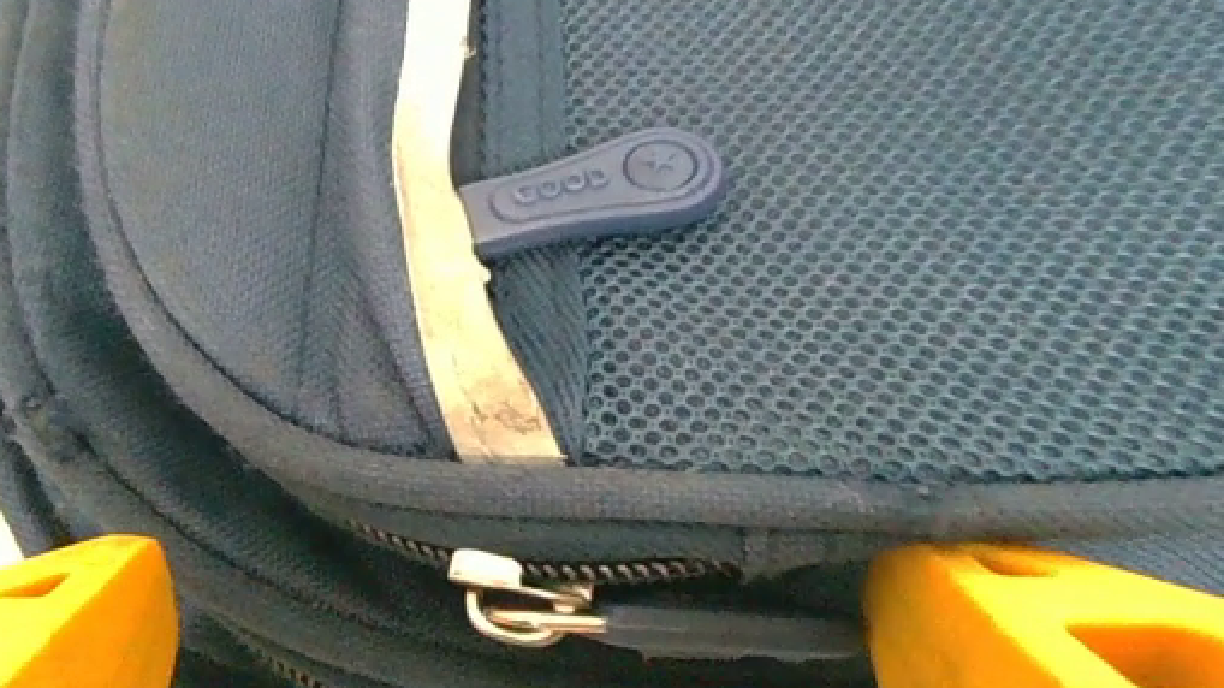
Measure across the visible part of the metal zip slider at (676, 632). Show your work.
Real span: about 3.5 cm
Endpoints: (467, 592), (828, 661)
Span in pixels = sqrt((828 - 467)^2 + (661 - 592)^2) = 368 px
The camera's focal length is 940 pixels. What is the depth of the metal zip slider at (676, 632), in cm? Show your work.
Depth = focal length * real span / span in pixels = 940 * 3.5 / 368 = 8.9 cm
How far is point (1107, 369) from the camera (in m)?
0.087
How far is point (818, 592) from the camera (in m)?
0.087
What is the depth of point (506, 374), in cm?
9.3
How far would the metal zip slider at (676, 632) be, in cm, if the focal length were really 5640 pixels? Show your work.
Depth = focal length * real span / span in pixels = 5640 * 3.5 / 368 = 53.6 cm
